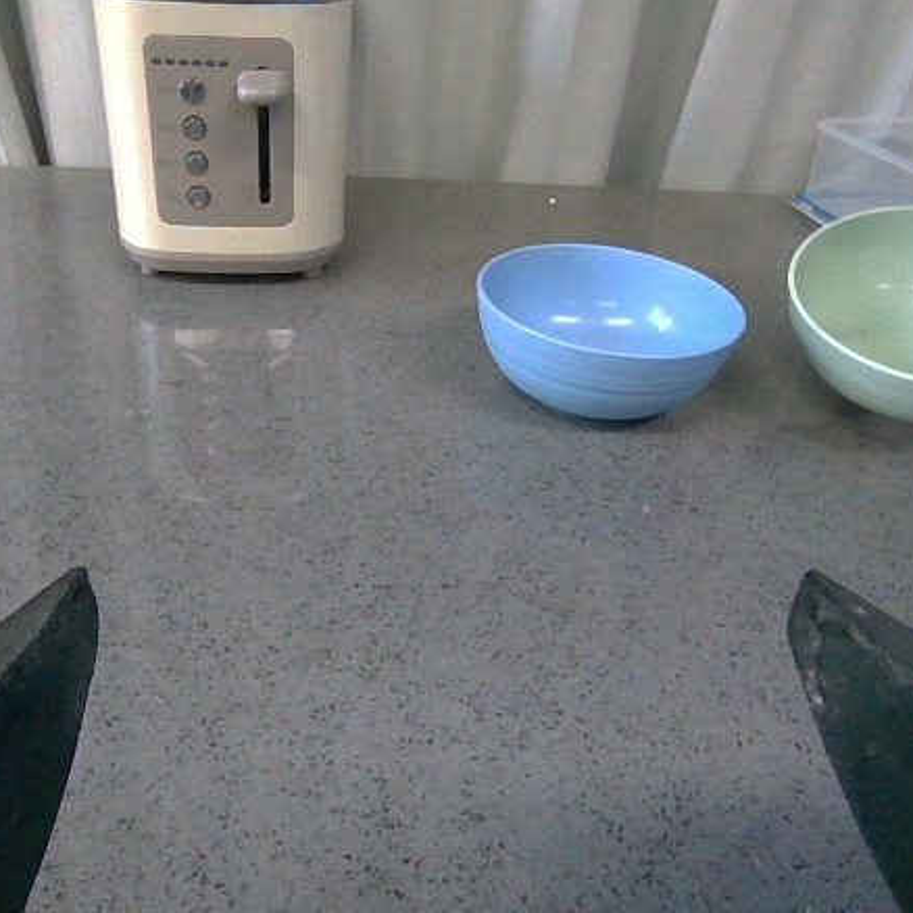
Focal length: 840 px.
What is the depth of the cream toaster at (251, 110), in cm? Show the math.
True size ≈ 14.5 cm
Opposite edges: (105, 110), (347, 110)
Size in the image = 347 - 105 = 242 px
Distance = focal length · true size / size in the image = 840 · 14.5 / 242 = 50.3 cm
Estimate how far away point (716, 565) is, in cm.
34.4
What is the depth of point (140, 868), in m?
0.228
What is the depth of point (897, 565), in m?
0.349
